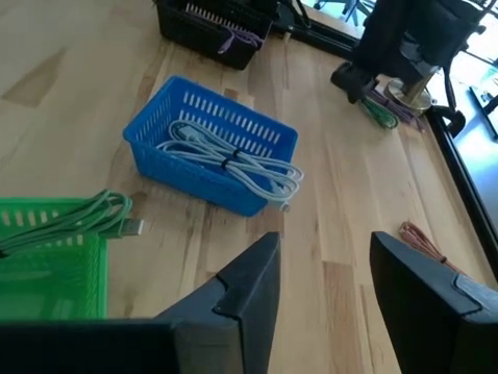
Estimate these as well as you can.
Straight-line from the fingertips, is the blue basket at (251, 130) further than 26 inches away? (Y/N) N
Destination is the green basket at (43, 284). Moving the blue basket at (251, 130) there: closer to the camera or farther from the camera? closer
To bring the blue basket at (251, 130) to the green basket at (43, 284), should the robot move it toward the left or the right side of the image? left
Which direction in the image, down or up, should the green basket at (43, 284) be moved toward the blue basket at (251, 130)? up
